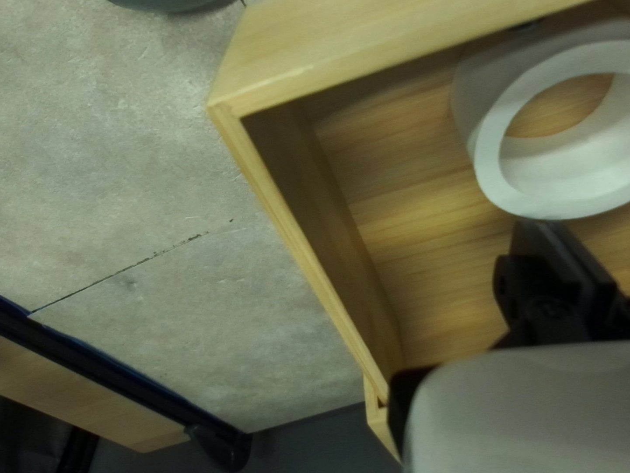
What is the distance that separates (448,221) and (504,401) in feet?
0.476

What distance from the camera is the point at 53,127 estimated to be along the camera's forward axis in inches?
11.20

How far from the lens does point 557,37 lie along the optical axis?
12.1cm

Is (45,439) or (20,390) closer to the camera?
(20,390)

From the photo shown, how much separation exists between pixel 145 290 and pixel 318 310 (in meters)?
0.144

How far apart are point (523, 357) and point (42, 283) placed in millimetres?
397

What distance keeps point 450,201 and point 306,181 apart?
81 millimetres

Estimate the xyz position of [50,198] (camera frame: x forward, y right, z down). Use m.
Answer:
(0.323, -0.174, -0.025)

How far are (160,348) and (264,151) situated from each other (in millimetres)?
386

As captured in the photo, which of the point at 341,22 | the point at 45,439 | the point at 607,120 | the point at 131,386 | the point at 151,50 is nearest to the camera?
the point at 341,22

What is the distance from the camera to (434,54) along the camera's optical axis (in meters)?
0.155

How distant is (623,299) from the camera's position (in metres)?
0.112

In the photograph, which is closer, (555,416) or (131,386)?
(555,416)

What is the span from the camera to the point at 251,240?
35.1 centimetres

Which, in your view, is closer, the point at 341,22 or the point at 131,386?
the point at 341,22

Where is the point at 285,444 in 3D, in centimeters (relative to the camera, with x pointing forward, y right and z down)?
(59.1, -3.6, 26.0)

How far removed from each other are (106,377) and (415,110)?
1.364 feet

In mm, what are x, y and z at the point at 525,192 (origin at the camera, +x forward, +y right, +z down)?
(152, 70, -15)

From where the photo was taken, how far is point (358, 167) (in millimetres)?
190

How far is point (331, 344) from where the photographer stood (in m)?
0.454

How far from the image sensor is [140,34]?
244 mm

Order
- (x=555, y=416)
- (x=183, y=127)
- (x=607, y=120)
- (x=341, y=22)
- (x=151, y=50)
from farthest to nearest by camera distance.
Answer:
1. (x=183, y=127)
2. (x=151, y=50)
3. (x=607, y=120)
4. (x=341, y=22)
5. (x=555, y=416)

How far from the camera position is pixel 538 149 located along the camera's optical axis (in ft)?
0.560
